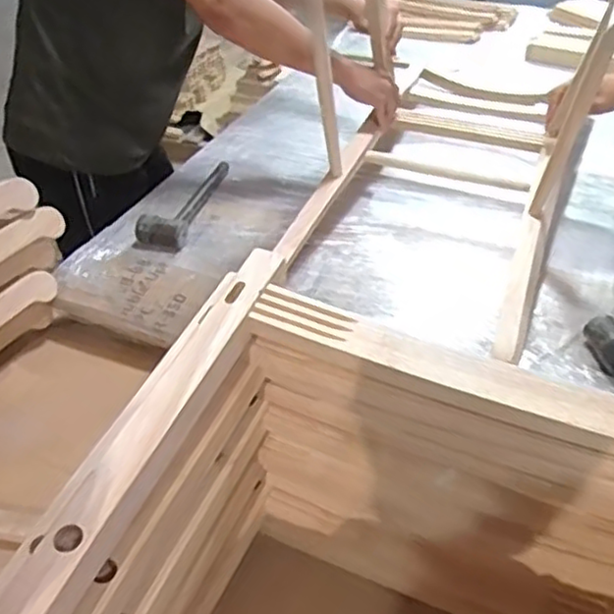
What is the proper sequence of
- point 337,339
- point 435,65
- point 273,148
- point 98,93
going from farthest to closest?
point 435,65 → point 273,148 → point 98,93 → point 337,339

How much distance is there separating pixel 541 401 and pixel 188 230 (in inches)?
30.79

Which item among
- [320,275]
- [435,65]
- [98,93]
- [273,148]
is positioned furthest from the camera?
[435,65]

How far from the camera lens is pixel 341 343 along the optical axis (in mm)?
565

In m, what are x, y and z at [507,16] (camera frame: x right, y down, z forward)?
(0.626, -0.908, 2.122)

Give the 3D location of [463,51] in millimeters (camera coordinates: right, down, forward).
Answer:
(470, -769, 2046)

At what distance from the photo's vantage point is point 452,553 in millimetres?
703

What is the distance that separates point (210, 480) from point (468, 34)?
1.84m

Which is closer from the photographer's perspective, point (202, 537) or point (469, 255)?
point (202, 537)

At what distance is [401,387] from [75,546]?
28.1cm

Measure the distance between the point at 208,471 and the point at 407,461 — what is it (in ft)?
0.63

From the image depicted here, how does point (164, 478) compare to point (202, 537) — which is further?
point (202, 537)

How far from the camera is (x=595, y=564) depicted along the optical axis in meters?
0.62

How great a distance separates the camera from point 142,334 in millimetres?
1052

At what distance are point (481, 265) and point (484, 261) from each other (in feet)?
0.04

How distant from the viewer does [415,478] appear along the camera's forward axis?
659mm

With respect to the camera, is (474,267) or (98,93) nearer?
(474,267)

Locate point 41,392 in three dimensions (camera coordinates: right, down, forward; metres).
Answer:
(-0.418, 0.135, 1.068)

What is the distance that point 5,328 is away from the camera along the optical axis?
1.01m

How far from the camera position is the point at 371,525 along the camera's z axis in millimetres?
725

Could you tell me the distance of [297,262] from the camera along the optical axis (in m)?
1.11

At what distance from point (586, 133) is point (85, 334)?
3.780 feet

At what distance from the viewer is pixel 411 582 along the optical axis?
0.73 metres
